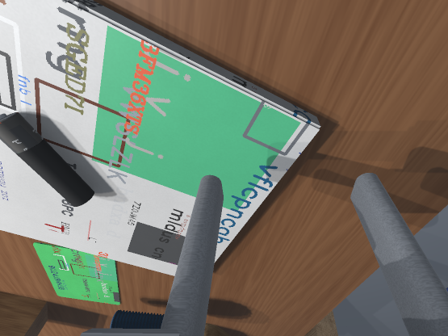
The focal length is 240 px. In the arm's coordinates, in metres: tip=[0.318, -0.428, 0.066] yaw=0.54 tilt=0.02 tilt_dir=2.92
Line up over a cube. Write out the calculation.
Cube: at (15, 323)
Going straight down, the gripper lands at: (282, 155)
Error right in the picture ≈ -0.220 m
Error up in the picture ≈ -0.167 m
Picture right, in the arm's axes = (cos(yaw), sin(yaw)) = (cos(0.54), sin(0.54)) = (0.858, 0.514)
Picture up, in the arm's axes = (-sin(yaw), cos(yaw)) = (-0.514, 0.858)
Move = error right × picture right + error up × picture up = -0.220 × (0.858, 0.514) + (-0.167) × (-0.514, 0.858) = (-0.103, -0.256) m
Target = tip + move = (0.318, -0.428) + (-0.103, -0.256) = (0.215, -0.684) m
Distance to move = √((-0.103)² + (-0.256)²) = 0.276 m
Lined up before the move (within 0.02 m)? 0.276 ≥ 0.02, so no
